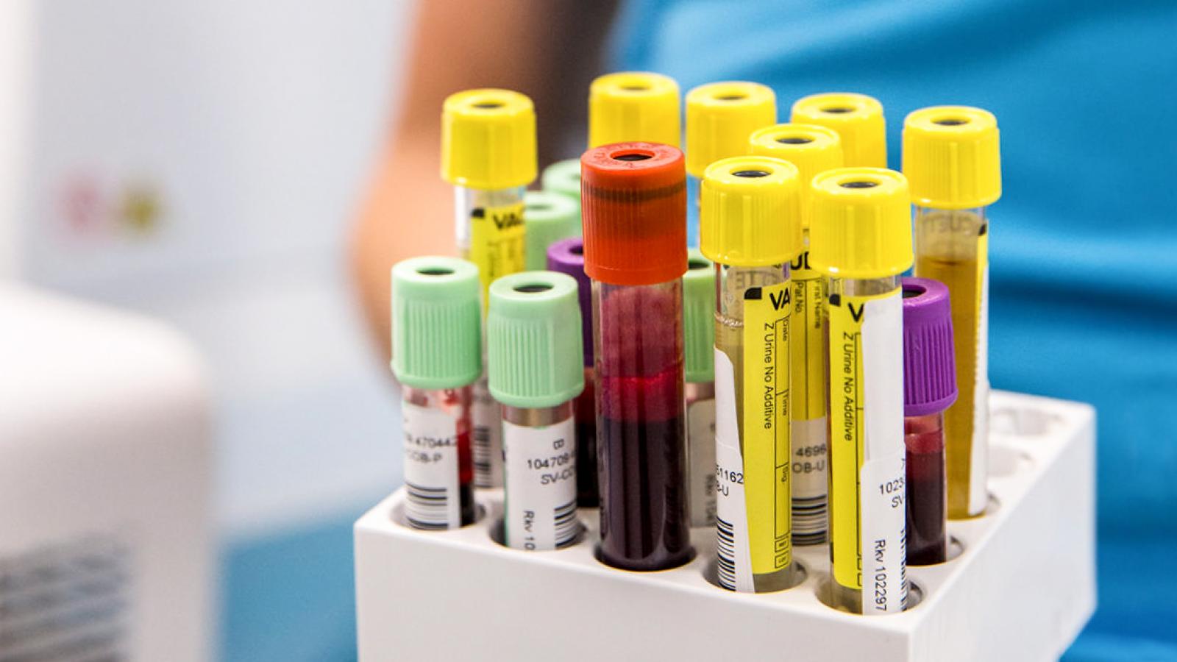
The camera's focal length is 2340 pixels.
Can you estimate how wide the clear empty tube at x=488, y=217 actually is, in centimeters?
Around 1.4 centimeters
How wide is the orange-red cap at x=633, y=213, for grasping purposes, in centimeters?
Around 1.9 centimeters
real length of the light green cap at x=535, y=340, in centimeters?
Around 2.6 centimeters
